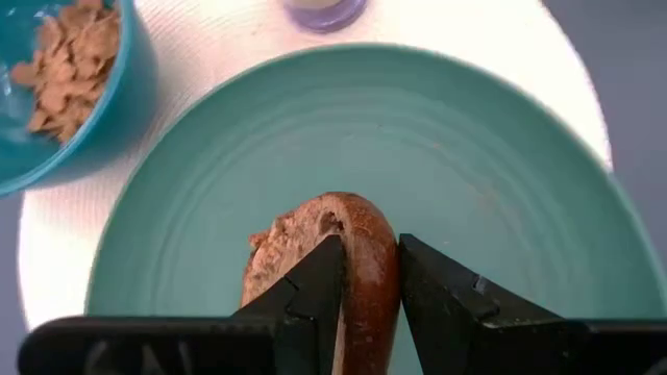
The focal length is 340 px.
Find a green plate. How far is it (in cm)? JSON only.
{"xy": [378, 121], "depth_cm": 17.7}
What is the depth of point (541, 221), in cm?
15.4
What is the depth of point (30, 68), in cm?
22.4
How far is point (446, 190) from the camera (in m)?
0.170
